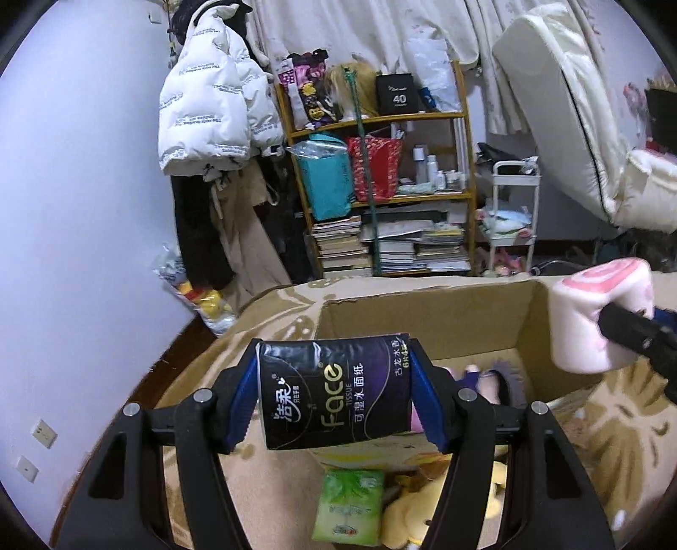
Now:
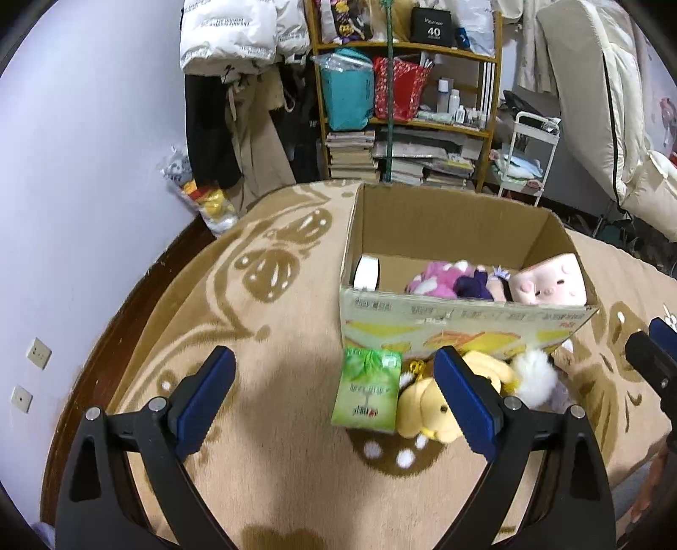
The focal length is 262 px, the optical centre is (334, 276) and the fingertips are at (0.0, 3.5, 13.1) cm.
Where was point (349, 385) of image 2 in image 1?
[328, 506]
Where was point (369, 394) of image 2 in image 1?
[348, 515]
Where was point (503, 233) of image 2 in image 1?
[488, 321]
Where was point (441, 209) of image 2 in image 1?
[414, 309]
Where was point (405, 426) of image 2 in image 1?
[391, 537]
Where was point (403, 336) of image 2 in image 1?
[378, 461]
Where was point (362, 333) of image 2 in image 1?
[336, 460]
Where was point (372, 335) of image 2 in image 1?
[347, 461]
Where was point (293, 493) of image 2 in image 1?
out of view
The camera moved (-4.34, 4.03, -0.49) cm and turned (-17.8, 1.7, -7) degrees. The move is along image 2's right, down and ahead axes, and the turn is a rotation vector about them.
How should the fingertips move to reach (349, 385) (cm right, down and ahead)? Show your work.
Same point in image 1: (328, 506)
Lens distortion: too large to triangulate
Depth ≈ 21.2 cm
Right of the camera ≈ 1.3 cm
Down from the camera ≈ 9.4 cm
Offset = (right, down, depth) - fingertips = (1.3, 9.4, 21.2) - (0.0, 3.5, 13.1) = (1.3, 5.9, 8.1) cm
If I closed now, would that point be between the fingertips? no
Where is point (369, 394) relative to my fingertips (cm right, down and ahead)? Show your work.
Same point in image 1: (348, 515)
Lens distortion: too large to triangulate
Depth ≈ 20.3 cm
Right of the camera ≈ 2.9 cm
Down from the camera ≈ 10.0 cm
Offset = (right, down, depth) - fingertips = (2.9, 10.0, 20.3) - (0.0, 3.5, 13.1) = (2.9, 6.5, 7.2) cm
If I closed now, would that point be between the fingertips? no
